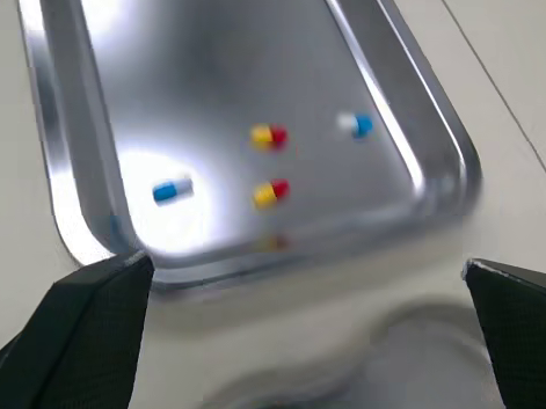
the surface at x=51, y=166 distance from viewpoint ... 0.187 metres
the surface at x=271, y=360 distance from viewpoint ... 0.186 metres
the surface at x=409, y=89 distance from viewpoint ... 0.260 metres
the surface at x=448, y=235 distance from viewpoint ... 0.236 metres
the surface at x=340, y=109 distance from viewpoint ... 0.263 metres
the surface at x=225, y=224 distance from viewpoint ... 0.215 metres
